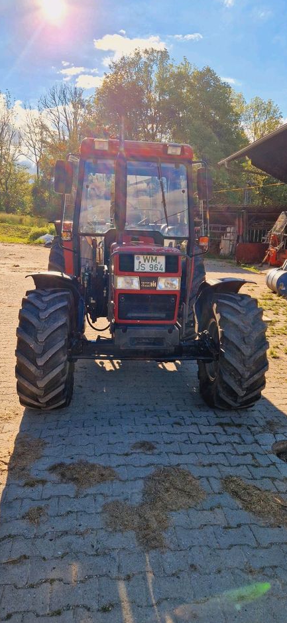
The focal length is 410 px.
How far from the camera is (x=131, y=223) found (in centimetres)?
435

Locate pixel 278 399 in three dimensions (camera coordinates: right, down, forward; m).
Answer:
(1.44, 0.94, 4.44)

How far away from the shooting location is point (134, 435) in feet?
11.6

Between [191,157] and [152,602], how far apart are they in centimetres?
399

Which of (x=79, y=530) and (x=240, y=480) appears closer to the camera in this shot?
(x=79, y=530)

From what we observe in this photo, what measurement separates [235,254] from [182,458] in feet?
48.0

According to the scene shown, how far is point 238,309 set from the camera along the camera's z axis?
3745mm

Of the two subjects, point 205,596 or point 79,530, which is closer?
point 205,596

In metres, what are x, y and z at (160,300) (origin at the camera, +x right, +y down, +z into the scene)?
(0.15, -0.10, 3.71)

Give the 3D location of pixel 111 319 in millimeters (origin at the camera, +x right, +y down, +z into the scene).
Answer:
(-301, 75, 3917)

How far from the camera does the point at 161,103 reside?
1207 inches

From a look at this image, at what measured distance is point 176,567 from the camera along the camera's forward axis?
7.31 feet

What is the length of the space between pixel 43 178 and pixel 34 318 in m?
41.8

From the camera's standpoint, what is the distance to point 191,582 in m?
2.15

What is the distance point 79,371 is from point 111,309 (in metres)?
1.47

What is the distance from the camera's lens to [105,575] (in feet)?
7.09

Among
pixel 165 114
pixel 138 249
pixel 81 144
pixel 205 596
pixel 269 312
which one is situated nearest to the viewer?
pixel 205 596

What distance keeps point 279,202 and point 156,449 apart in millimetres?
25169

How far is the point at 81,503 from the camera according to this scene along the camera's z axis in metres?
2.69

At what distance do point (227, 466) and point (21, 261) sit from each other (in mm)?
13466

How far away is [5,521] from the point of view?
252cm

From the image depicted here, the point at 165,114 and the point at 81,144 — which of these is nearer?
the point at 81,144

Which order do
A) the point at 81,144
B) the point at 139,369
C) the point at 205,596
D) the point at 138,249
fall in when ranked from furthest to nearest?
the point at 139,369, the point at 81,144, the point at 138,249, the point at 205,596
